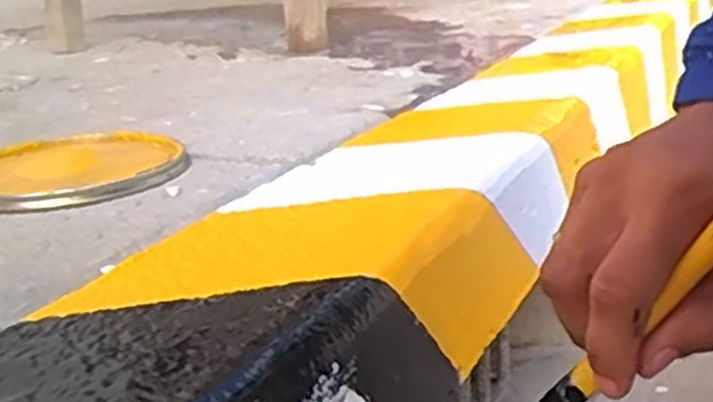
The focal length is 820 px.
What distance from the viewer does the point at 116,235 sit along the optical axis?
41.4cm

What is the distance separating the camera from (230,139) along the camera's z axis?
0.607 metres

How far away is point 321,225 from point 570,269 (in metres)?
0.139

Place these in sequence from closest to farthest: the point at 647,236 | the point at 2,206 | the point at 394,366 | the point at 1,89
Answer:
the point at 647,236 → the point at 394,366 → the point at 2,206 → the point at 1,89

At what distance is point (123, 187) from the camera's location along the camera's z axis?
0.483 m

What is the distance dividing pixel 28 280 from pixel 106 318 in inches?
2.62

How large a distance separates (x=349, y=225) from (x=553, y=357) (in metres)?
0.365

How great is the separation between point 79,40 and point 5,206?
2.715ft

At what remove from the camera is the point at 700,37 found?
1.232 ft

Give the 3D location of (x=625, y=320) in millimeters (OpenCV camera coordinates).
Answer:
(96, 43, 298)

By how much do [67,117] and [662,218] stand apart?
1.925ft

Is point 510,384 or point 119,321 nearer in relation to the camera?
point 119,321

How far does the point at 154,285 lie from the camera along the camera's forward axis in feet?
1.159

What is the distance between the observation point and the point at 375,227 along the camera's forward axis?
41.8 centimetres

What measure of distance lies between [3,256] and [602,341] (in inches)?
11.09

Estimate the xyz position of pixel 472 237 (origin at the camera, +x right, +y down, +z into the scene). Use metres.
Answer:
(0.064, 0.021, 0.459)

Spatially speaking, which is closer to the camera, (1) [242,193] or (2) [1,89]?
(1) [242,193]

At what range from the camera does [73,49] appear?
121.4 cm

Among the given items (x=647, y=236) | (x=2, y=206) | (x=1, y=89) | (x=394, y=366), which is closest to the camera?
(x=647, y=236)

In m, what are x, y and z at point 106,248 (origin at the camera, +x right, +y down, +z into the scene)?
(-0.124, 0.023, 0.399)

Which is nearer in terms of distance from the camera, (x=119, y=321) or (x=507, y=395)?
(x=119, y=321)

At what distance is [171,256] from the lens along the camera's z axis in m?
0.385

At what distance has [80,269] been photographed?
0.377 m
